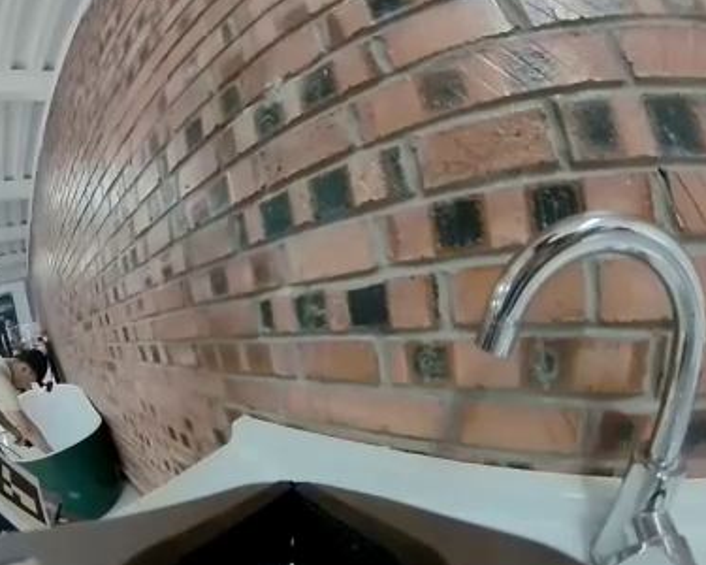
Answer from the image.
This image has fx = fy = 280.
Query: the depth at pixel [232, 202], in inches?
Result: about 14.6 in
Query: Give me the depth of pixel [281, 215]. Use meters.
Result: about 0.336 m
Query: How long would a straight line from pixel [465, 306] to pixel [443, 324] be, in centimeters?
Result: about 2.7 cm
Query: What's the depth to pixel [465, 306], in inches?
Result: about 10.0 in
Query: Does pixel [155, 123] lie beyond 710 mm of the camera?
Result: no
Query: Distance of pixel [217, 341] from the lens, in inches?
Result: about 17.0 in
